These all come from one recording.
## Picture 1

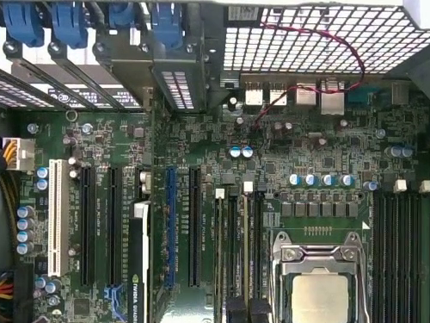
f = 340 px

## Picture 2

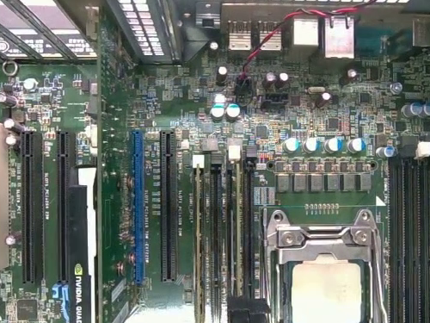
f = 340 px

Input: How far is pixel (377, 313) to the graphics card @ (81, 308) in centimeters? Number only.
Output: 17.6
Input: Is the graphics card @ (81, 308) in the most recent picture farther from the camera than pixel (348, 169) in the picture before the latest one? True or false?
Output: false
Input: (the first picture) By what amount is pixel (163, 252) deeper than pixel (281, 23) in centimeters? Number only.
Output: 7.1
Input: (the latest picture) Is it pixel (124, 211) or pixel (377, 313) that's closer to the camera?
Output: pixel (124, 211)
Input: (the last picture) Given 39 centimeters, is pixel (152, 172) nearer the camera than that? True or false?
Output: true
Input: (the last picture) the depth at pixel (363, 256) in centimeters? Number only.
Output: 20.3
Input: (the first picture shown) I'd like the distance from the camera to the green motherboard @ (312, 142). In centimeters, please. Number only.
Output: 26.6
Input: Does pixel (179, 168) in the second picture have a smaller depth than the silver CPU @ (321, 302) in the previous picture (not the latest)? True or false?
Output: true
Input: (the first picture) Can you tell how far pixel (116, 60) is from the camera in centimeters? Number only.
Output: 16.0
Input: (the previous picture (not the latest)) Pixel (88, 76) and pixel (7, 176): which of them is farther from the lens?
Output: pixel (7, 176)
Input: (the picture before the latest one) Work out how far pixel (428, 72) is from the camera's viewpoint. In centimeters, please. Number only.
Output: 20.5
